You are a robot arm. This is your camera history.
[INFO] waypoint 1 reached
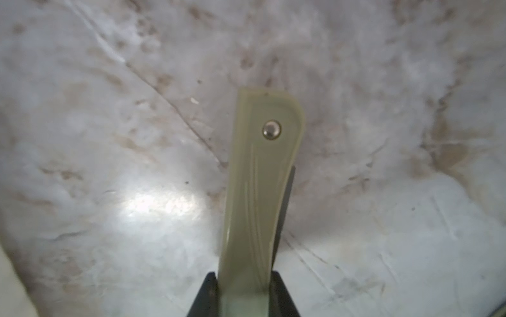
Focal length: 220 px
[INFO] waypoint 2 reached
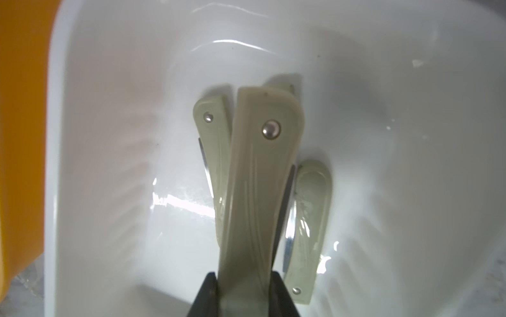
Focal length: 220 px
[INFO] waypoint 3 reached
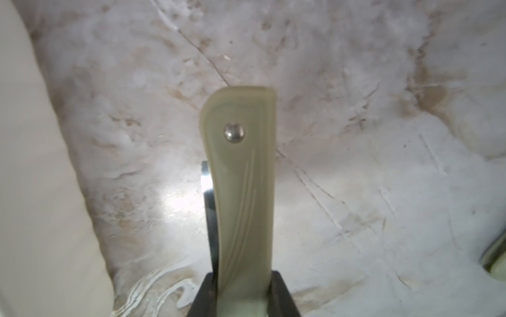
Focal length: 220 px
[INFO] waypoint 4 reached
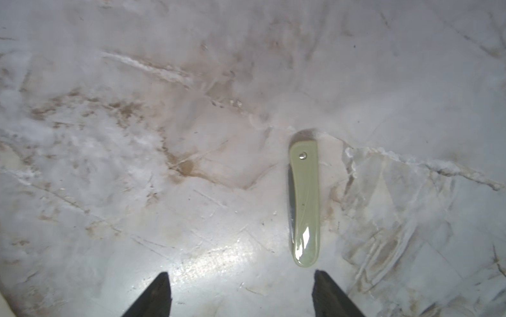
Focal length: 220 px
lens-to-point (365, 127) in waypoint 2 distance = 13.1 cm
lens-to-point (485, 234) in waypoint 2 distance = 7.9 cm
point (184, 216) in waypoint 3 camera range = 13.6 cm
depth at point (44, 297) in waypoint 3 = 8.8 cm
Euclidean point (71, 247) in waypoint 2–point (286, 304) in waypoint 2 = 9.8 cm
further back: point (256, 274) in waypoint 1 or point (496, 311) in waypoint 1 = point (496, 311) in waypoint 1
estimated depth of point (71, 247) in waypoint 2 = 9.6 cm
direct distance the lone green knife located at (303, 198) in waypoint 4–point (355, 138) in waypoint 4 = 6.1 cm
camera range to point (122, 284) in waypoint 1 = 10.9 cm
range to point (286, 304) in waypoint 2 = 7.4 cm
